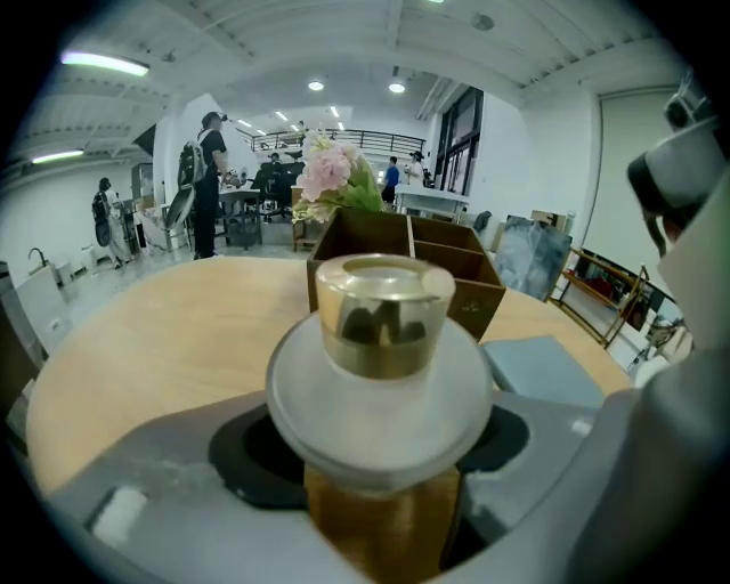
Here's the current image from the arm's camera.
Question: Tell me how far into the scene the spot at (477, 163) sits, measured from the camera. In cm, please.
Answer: About 242.5 cm.

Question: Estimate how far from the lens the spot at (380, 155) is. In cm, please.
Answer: That's 496.9 cm.

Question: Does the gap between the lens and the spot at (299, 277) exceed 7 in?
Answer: yes

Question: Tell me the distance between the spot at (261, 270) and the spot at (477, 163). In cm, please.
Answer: Estimated: 392.1 cm.

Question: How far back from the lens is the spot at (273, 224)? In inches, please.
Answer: About 80.7 in from the camera.

